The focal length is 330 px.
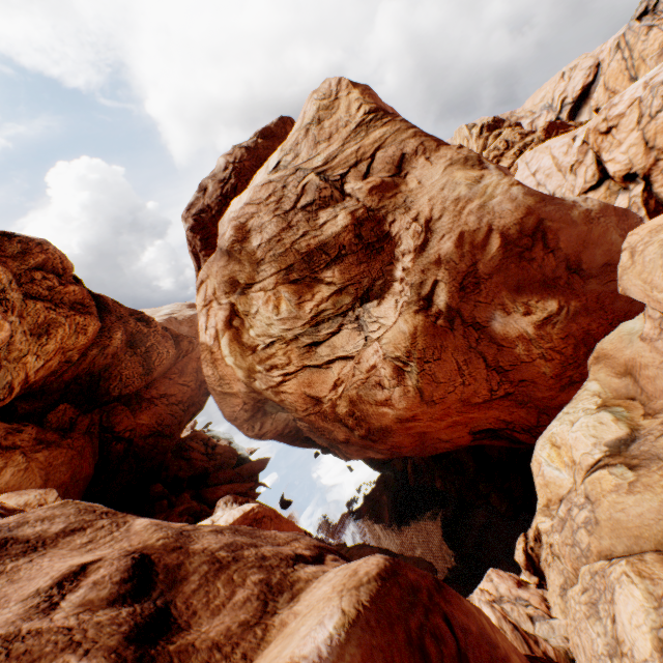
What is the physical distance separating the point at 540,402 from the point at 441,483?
19.5m

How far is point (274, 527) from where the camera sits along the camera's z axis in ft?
44.1

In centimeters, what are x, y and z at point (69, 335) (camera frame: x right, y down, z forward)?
(-2028, 28, 2570)

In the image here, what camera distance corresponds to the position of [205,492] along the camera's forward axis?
1662 inches

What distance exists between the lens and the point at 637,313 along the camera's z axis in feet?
51.1

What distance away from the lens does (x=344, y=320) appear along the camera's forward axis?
1934cm

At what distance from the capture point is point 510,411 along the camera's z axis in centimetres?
1684

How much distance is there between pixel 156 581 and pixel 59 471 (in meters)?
32.2

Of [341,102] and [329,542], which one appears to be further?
[329,542]

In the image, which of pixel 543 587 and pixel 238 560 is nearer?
pixel 238 560

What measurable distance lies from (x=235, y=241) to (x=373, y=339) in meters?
11.6

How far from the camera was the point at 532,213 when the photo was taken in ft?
52.0

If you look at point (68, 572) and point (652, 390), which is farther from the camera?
point (652, 390)

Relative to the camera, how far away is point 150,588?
3.57m

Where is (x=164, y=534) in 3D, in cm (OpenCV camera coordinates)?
(-242, 293, 480)

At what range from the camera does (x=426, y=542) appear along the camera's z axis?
27828 millimetres

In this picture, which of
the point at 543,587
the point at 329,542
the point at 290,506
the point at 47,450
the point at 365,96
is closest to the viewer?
the point at 543,587

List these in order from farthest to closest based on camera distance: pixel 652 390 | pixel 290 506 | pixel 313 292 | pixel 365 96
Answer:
pixel 290 506, pixel 365 96, pixel 313 292, pixel 652 390

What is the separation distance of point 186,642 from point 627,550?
1034 centimetres

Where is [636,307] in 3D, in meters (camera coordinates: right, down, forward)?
(14.32, -1.14, 15.55)

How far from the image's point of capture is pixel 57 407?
2944 cm

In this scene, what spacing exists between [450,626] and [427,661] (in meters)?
0.87

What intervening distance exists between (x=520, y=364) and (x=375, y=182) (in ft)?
43.6
